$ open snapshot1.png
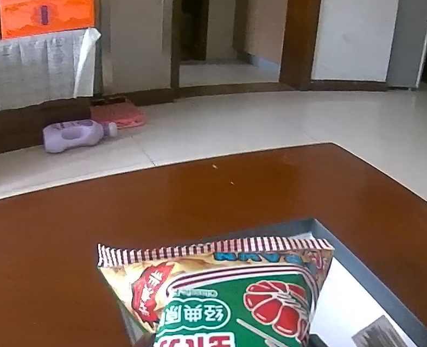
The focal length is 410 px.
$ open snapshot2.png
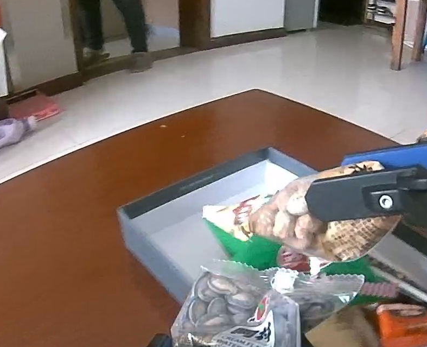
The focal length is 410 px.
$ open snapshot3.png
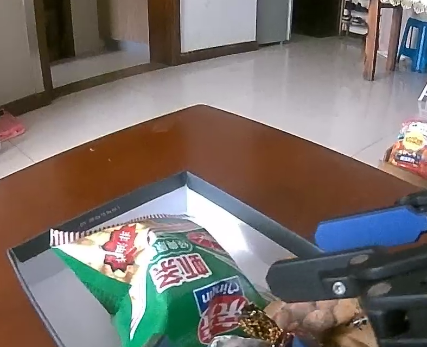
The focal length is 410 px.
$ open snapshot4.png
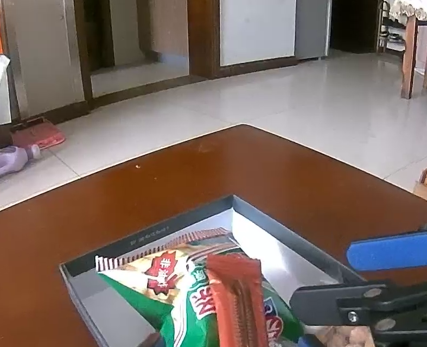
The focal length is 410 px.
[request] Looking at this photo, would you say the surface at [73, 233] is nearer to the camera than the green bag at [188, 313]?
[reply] no
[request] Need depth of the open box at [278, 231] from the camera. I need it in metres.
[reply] ~0.33 m
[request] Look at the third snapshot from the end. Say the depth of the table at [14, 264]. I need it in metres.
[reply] ~0.34 m
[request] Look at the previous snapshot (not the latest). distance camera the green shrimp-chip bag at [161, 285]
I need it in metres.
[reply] ~0.19 m
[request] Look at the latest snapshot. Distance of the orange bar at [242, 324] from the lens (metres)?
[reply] ~0.19 m
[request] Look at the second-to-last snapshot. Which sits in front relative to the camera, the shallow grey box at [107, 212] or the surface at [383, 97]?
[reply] the shallow grey box at [107, 212]
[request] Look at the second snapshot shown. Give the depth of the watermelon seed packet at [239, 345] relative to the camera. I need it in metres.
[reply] ~0.13 m
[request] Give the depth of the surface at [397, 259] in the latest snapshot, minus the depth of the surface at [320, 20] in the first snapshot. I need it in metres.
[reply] -2.60 m
